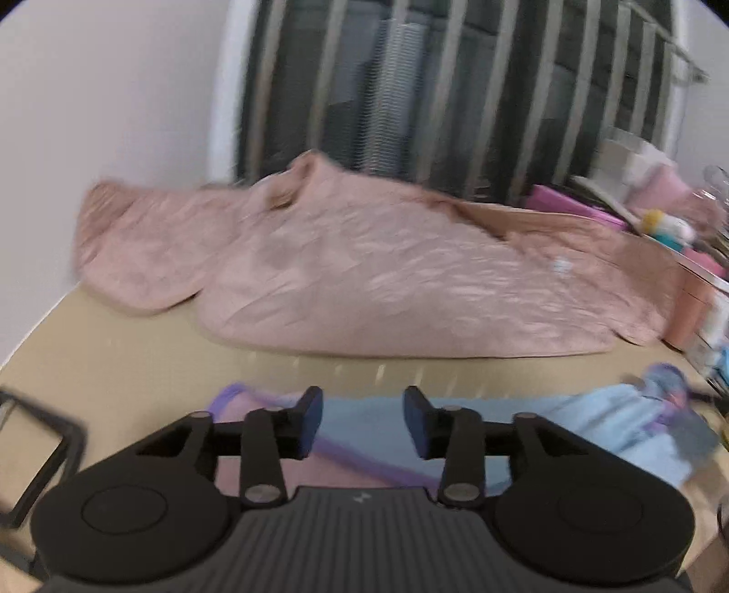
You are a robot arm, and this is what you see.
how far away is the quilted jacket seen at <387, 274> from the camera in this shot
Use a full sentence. Relative to the camera, the quilted jacket seen at <387, 274> sits at a depth of 42.1cm.
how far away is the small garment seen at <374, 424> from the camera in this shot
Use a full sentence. Relative to the camera, the small garment seen at <374, 424> sits at a depth of 22.7cm.
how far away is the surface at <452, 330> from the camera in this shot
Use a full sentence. Relative to the camera, the surface at <452, 330> sits at a depth of 33.5cm.
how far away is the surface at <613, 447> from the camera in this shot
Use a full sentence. Relative to the camera, the surface at <613, 447> sits at a depth of 19.9cm.
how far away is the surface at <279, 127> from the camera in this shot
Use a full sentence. Relative to the camera, the surface at <279, 127> sits at a depth of 73.6cm.
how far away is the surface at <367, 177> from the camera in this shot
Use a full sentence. Relative to the camera, the surface at <367, 177> sits at a depth of 74.8cm.
